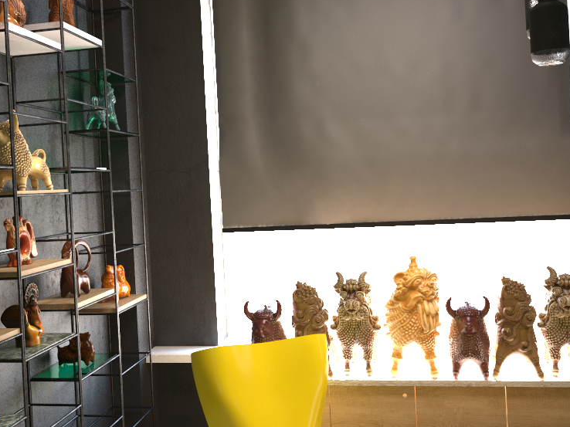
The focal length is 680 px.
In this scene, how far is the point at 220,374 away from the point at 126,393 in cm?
152

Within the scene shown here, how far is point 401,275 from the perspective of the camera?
3663 mm

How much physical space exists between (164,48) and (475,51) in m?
1.96

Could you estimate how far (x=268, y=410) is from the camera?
308cm

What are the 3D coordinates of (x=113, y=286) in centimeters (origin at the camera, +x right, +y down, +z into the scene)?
(-98, 42, 389)

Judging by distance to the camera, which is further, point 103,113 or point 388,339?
point 388,339

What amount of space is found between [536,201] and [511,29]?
1041mm

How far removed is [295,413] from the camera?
3.11 m

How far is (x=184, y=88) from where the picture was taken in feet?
14.6

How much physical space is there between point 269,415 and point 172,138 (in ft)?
6.81

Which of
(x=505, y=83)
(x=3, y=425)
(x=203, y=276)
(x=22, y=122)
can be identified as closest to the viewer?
(x=3, y=425)

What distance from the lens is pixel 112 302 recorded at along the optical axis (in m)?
3.94

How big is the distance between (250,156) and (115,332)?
1405 mm

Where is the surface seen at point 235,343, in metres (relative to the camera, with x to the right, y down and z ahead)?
(-0.33, 0.86, 4.55)

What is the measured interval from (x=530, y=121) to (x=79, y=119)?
8.77ft

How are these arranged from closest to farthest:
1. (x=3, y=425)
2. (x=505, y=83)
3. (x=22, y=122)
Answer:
1. (x=3, y=425)
2. (x=22, y=122)
3. (x=505, y=83)

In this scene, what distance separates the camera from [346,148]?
14.1 feet

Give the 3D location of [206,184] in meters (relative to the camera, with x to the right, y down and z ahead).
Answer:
(-0.51, -0.19, 4.45)

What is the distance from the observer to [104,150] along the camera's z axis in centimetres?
422

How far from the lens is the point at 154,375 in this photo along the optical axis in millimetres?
4529

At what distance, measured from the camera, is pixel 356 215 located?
4329mm

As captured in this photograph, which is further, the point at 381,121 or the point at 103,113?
the point at 381,121
